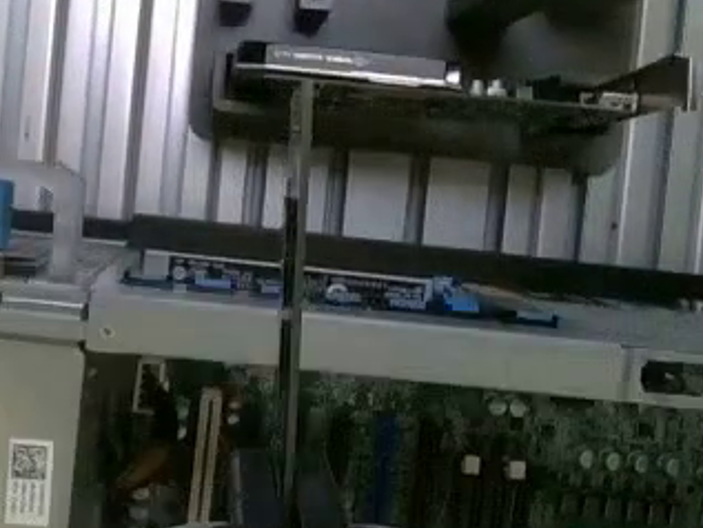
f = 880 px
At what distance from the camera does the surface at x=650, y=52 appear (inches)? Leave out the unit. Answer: 17.7
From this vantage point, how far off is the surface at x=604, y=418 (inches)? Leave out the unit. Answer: 17.1
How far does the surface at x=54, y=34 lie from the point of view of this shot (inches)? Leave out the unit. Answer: 15.5
